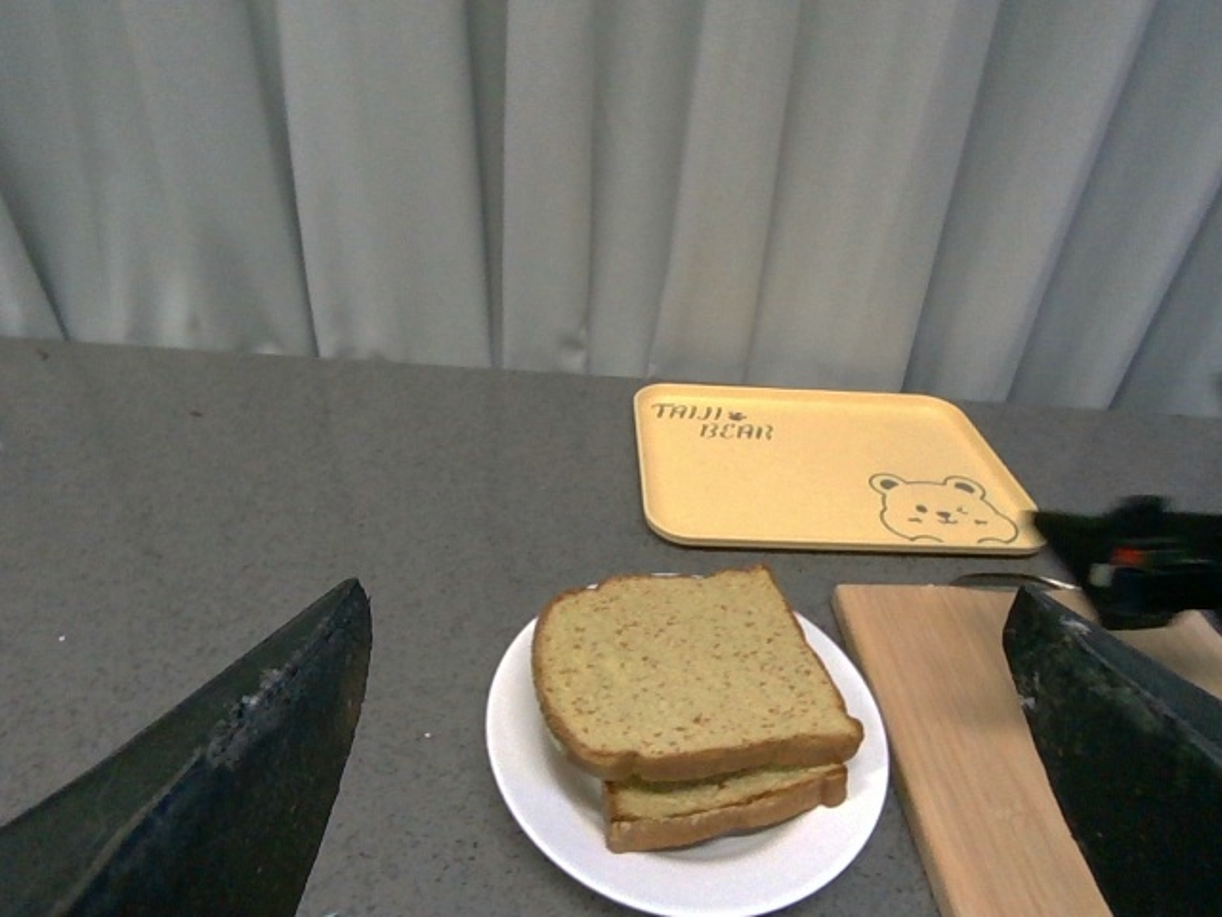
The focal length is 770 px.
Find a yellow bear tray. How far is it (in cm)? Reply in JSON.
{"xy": [745, 467], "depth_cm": 63.7}
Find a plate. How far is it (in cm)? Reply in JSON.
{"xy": [760, 870], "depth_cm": 32.4}
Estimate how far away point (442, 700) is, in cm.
41.5
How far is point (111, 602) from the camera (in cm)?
46.2
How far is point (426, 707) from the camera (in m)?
0.41
